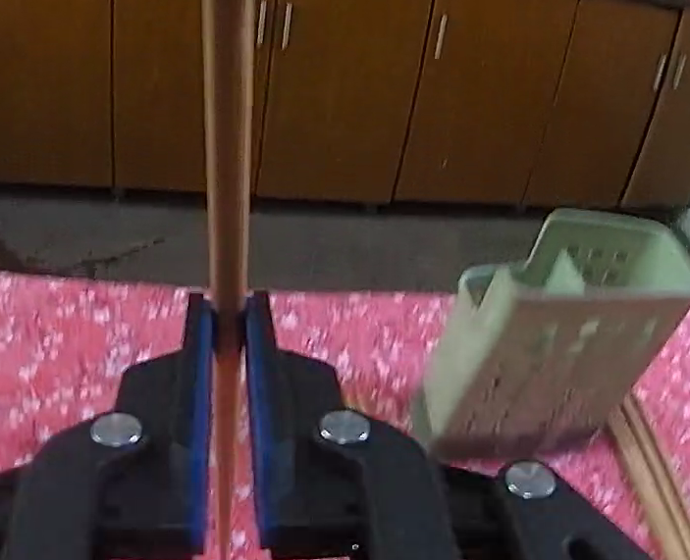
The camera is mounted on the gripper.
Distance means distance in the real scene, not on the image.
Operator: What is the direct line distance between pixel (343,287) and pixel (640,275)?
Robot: approx. 114.2 centimetres
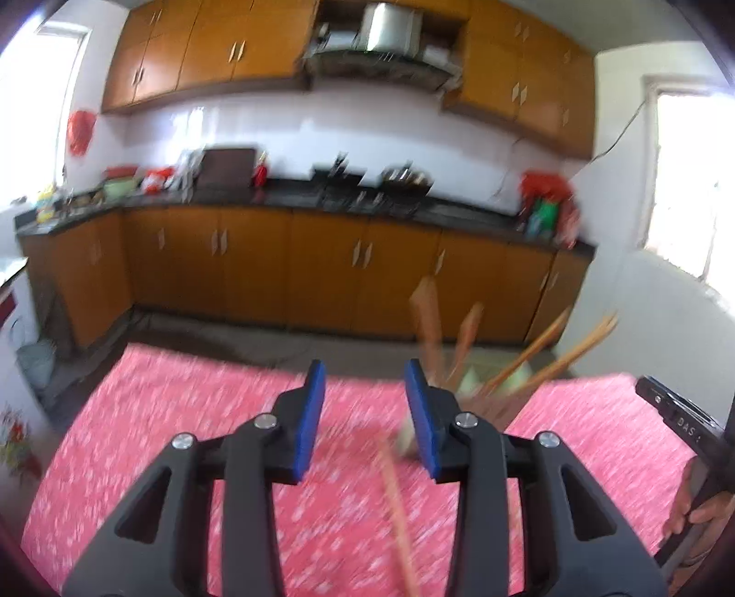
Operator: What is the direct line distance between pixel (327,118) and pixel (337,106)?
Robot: approx. 10.7 centimetres
